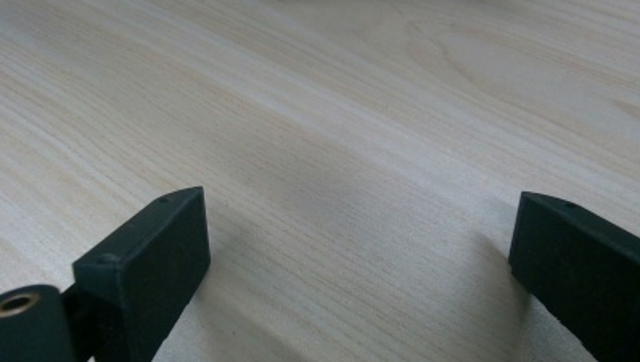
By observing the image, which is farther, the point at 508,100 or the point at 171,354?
the point at 508,100

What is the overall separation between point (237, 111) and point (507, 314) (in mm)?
117

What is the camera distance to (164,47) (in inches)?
6.26

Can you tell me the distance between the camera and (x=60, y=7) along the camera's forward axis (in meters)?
0.174

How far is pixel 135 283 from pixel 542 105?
15.4 centimetres

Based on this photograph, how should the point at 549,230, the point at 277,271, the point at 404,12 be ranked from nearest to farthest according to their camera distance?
the point at 549,230 → the point at 277,271 → the point at 404,12

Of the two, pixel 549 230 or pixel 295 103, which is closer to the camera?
pixel 549 230

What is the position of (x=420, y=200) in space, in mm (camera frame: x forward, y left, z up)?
(120, -35, -7)

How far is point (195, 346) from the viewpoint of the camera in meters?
0.094

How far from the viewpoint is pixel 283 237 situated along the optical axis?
0.114 m

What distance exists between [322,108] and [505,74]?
0.081 metres

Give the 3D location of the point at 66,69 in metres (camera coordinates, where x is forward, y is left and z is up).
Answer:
(0.152, 0.110, 0.048)

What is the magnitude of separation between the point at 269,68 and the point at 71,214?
9.2 centimetres

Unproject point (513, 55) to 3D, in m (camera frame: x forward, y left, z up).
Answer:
(0.154, -0.087, 0.056)

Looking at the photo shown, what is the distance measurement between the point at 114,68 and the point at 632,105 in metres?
0.218

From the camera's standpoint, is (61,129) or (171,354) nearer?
(171,354)

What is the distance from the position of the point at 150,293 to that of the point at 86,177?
0.273 ft

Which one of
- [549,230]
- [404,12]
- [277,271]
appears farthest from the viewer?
[404,12]

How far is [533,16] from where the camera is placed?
0.166 m

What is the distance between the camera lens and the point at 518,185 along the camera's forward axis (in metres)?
0.122

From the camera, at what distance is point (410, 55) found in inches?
6.09

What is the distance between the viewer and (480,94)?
5.63 inches

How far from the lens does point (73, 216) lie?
119 millimetres
